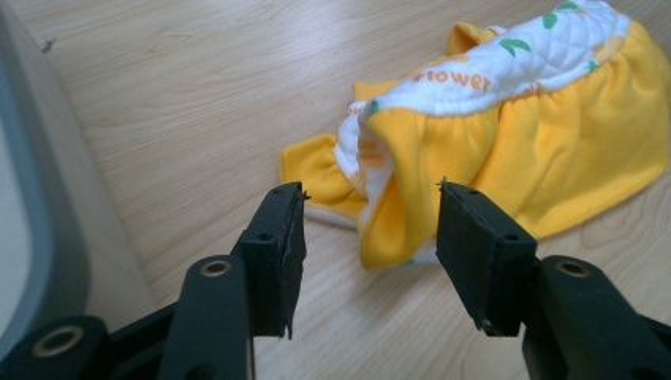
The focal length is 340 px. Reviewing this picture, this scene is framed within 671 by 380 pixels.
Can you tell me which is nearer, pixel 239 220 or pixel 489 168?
pixel 489 168

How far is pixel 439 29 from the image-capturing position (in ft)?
0.90

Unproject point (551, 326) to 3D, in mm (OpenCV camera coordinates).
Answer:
(39, 25, 62)

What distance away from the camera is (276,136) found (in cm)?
21.2

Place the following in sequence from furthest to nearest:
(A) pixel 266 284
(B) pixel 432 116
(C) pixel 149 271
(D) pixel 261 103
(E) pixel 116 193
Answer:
(D) pixel 261 103 → (E) pixel 116 193 → (C) pixel 149 271 → (B) pixel 432 116 → (A) pixel 266 284

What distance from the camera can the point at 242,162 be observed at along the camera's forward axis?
201 mm

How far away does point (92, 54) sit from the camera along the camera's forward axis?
247 mm

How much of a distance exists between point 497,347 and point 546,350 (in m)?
0.10

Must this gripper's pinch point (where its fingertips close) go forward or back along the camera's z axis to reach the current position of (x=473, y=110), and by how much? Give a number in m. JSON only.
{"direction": "forward", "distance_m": 0.024}

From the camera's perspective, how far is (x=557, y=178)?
0.17 metres

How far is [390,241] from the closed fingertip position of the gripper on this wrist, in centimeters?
1.4

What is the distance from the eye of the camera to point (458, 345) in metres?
0.15

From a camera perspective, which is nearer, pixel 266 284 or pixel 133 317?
pixel 266 284

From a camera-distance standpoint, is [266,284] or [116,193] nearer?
[266,284]

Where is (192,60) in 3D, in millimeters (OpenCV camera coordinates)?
(-103, -93, 246)

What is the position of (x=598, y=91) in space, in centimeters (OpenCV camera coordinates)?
(12.9, -4.9, 16.7)

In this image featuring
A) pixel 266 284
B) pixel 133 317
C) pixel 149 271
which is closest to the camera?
pixel 266 284

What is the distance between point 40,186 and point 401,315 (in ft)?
0.46

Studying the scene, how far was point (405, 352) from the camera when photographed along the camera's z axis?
15.1 centimetres

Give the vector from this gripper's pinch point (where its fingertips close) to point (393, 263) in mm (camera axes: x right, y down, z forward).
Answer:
(11, 18, 7)

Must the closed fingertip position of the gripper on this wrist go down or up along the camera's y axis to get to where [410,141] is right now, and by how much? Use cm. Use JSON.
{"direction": "up", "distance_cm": 2.5}

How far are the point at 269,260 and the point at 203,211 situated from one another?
4.92 inches

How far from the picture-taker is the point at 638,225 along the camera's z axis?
0.19 meters

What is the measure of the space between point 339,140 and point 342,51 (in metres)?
0.10

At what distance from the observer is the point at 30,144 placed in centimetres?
9.7

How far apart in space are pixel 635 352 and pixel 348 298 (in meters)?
0.12

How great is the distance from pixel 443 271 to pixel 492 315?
0.10 metres
